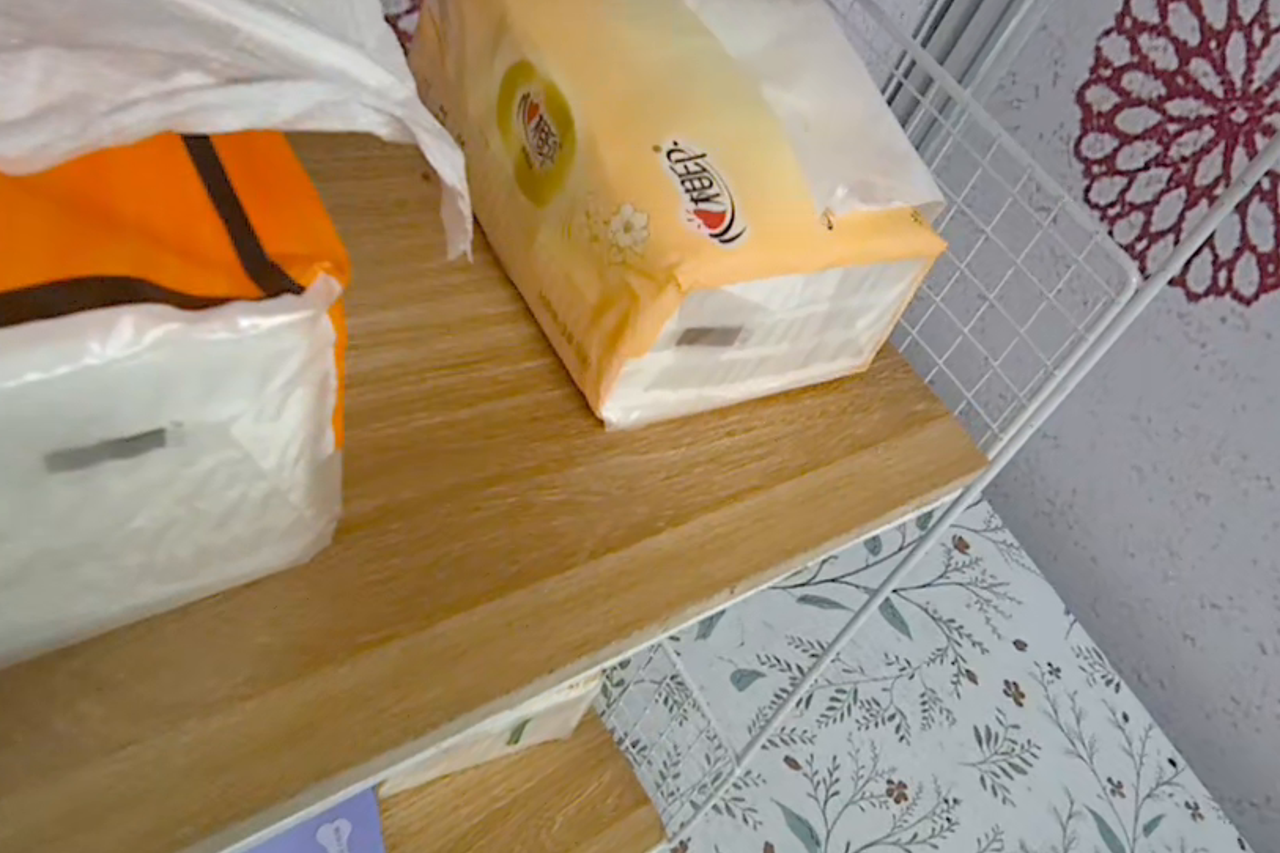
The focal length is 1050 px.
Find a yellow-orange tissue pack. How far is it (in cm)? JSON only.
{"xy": [710, 265], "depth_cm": 23.0}
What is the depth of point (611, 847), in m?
0.460
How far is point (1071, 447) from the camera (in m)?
0.759
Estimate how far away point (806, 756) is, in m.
0.554
